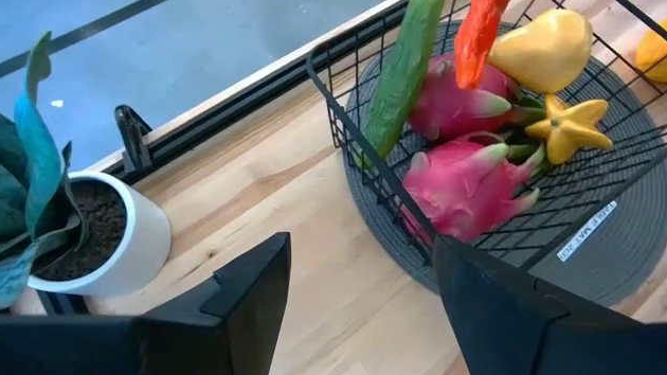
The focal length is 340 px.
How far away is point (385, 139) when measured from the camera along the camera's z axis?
31.2 cm

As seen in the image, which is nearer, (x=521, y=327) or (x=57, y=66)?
(x=521, y=327)

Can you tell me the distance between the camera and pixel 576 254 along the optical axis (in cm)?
34.7

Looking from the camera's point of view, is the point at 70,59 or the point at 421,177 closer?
the point at 421,177

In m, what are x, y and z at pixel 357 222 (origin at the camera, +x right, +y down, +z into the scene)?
(0.025, 0.037, 0.355)

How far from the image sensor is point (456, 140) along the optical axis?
0.315 m

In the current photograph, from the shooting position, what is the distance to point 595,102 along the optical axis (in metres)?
0.320

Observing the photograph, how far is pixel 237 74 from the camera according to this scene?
1557 millimetres

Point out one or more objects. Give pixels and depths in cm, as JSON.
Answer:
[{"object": "green cucumber", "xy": [399, 70], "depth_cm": 29.3}]

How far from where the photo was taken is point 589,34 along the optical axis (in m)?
0.312

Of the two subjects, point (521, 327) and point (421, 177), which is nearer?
point (521, 327)

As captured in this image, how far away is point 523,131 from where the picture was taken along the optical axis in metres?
0.360

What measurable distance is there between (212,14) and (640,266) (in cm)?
186.3

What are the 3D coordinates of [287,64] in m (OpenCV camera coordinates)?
(-0.054, -0.144, 0.402)

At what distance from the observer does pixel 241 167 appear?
37.4 centimetres

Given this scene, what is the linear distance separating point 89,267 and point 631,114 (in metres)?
0.586

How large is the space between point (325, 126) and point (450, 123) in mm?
140

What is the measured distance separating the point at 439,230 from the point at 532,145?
159 mm
